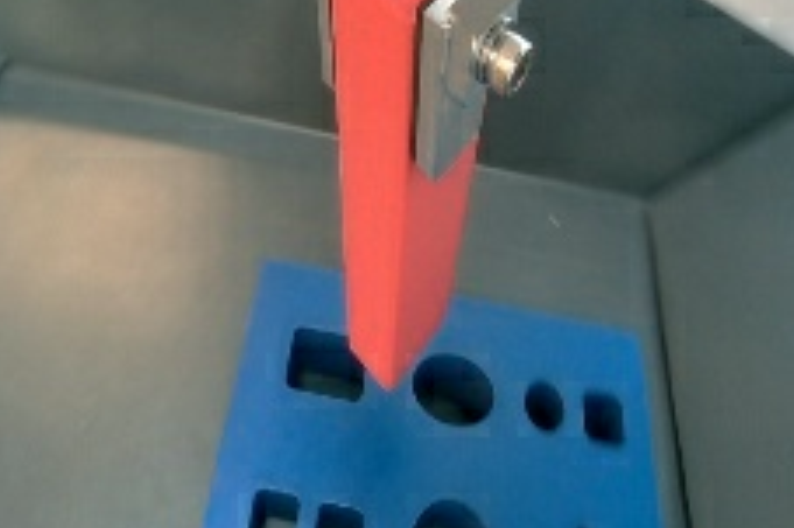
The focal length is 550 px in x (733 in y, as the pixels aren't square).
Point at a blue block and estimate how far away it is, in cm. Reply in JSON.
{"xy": [316, 463], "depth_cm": 28.2}
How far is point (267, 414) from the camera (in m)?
0.291
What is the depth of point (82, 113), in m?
0.438
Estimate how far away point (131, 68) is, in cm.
44.0
